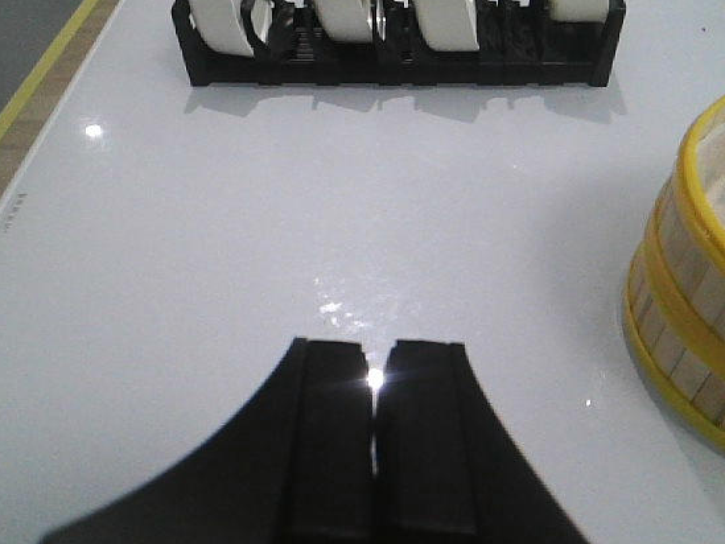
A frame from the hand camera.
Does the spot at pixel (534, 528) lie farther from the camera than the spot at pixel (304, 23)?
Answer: nope
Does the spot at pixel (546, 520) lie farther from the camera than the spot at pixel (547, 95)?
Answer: nope
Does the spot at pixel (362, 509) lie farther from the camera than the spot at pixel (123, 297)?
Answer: nope
